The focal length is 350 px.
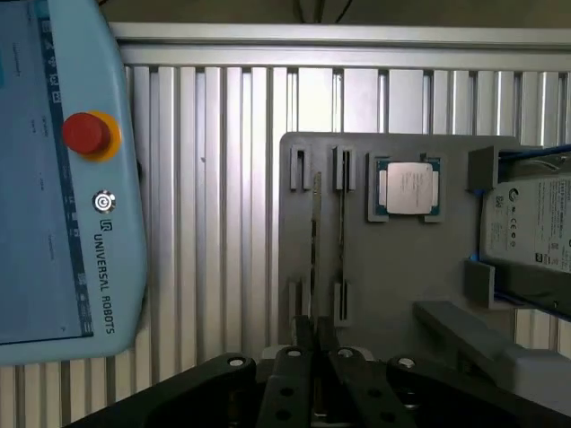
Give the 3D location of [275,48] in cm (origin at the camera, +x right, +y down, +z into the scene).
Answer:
(-0.9, -14.4, 30.8)

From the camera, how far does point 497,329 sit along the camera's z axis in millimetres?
306

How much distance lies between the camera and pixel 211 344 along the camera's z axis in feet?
1.017

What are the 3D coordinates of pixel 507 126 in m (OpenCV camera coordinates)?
(0.197, -0.078, 0.311)

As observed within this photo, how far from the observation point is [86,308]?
0.901 ft

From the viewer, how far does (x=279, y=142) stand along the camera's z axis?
0.302m

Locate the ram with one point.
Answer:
(315, 241)

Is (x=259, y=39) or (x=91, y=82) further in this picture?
(x=259, y=39)

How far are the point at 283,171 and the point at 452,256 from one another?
0.536ft

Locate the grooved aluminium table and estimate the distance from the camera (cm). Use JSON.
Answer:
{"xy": [222, 223], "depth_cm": 31.0}

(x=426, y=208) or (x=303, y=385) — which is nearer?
(x=303, y=385)

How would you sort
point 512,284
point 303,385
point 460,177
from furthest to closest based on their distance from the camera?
point 460,177
point 512,284
point 303,385

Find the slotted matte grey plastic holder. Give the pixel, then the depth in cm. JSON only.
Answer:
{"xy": [402, 276], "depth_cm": 30.3}

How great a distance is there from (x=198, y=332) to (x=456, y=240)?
0.239m

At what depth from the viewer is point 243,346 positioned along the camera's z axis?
311 mm

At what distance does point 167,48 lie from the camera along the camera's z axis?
30.6 cm

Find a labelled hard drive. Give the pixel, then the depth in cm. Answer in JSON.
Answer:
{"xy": [532, 223], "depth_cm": 23.7}

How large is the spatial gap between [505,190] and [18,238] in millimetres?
378

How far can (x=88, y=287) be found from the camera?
0.273 metres

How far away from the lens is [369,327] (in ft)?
0.992

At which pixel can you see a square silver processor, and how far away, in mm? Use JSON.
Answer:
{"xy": [409, 189], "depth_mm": 288}

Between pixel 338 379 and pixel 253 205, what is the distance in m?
0.225
